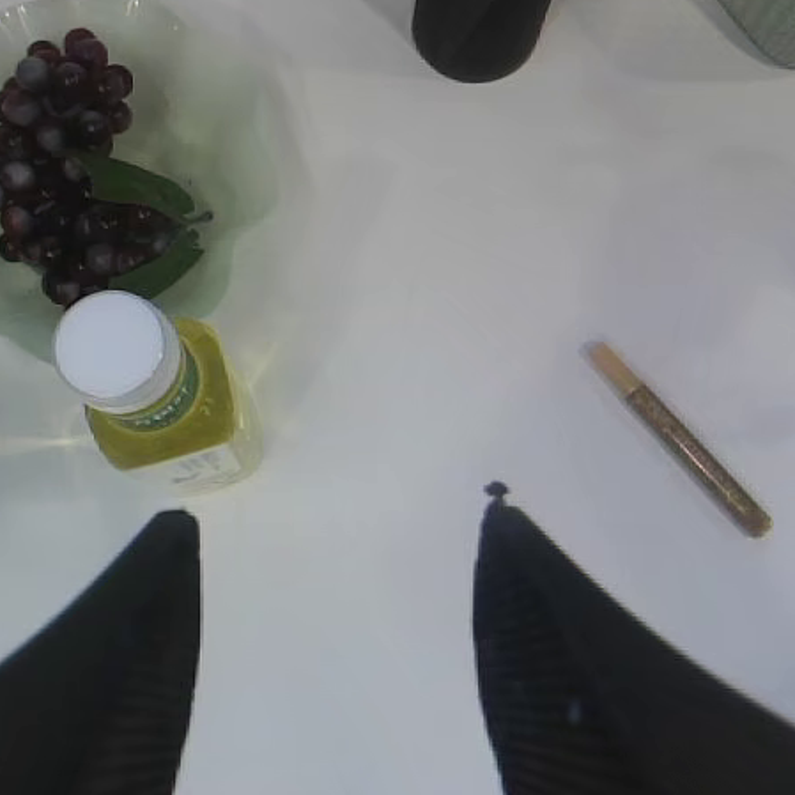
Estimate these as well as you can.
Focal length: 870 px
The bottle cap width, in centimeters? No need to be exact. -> About 4 centimetres, judging by the image.
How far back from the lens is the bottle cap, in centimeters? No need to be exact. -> The depth is 30 centimetres.
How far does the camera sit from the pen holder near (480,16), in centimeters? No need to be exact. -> 49 centimetres.
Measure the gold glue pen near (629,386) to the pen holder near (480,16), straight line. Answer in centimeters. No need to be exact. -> Estimated: 22 centimetres.
